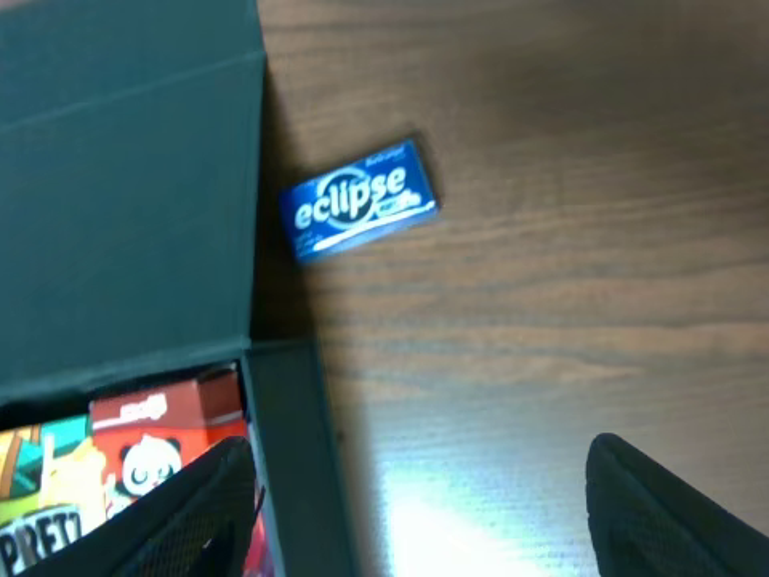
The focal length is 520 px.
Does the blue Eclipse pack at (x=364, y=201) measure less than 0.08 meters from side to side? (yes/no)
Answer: yes
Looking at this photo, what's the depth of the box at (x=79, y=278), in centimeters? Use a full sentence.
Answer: Looking through the camera, the box at (x=79, y=278) is about 25 centimeters away.
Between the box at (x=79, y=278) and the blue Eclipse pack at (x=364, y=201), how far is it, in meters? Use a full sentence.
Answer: The actual distance between the blue Eclipse pack at (x=364, y=201) and the box at (x=79, y=278) is close to 0.14 meters.
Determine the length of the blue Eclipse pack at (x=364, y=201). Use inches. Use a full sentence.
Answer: End to end, the blue Eclipse pack at (x=364, y=201) spans about 3 inches.
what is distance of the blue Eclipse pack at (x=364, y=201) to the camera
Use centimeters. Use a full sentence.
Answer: From where the picture was taken, the blue Eclipse pack at (x=364, y=201) is about 27 centimeters away.
